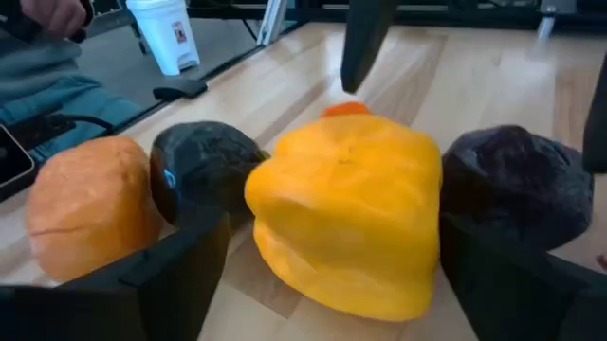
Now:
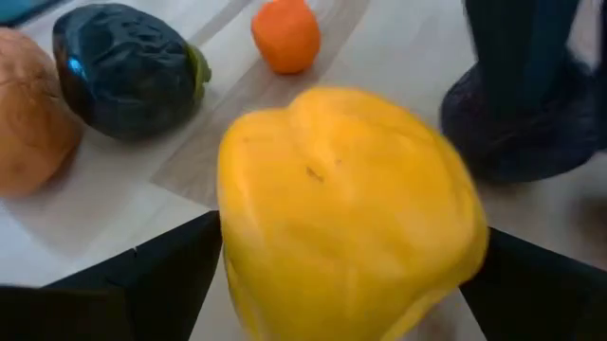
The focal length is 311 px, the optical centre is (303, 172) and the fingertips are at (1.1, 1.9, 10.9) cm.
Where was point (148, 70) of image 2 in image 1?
[228, 178]
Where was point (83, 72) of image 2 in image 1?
[175, 182]
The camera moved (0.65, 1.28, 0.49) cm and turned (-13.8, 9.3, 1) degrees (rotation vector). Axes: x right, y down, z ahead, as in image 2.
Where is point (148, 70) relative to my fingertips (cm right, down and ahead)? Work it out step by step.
In image 1: (228, 178)
Lens distortion: small
Corrected for the turn = (228, 178) rotated by (13.8, -9.3, -1) degrees = (168, 102)
Shift in y = 102 - 70 = 32 px
Pixels from centre = 102 - 172 = -70 px
Depth = (focal length · move down - pixels from centre · move ahead) / shift = (311 · 1.28 - (-70) · 0.49) / 32 = (398.08 - (-34.3)) / 32 = 432.38 / 32 = 13.5 cm
Right of the camera = (x - centre x) · depth / focal length = (148 - 303) · 13.5 / 311 = -6.7 cm
Down from the camera = (y - centre y) · depth / focal length = (70 - 172) · 13.5 / 311 = -4.4 cm
From the fingertips = (right, down, depth) - fingertips = (-6.7, -4.4, 13.5) - (1.1, 1.9, 10.9) = (-7.8, -6.3, 2.6) cm
Between the fingers? no
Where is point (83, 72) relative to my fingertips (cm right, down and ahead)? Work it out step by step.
In image 1: (175, 182)
Lens distortion: small
Corrected for the turn = (175, 182) rotated by (13.8, -9.3, -1) degrees = (107, 106)
Shift in y = 106 - 72 = 34 px
Pixels from centre = 106 - 172 = -66 px
Depth = (focal length · move down - pixels from centre · move ahead) / shift = (311 · 1.28 - (-66) · 0.49) / 34 = (398.08 - (-32.34)) / 34 = 430.42 / 34 = 12.7 cm
Right of the camera = (x - centre x) · depth / focal length = (83 - 303) · 12.7 / 311 = -9.0 cm
Down from the camera = (y - centre y) · depth / focal length = (72 - 172) · 12.7 / 311 = -4.1 cm
From the fingertips = (right, down, depth) - fingertips = (-9.0, -4.1, 12.7) - (1.1, 1.9, 10.9) = (-10.1, -6.0, 1.8) cm
Between the fingers? no
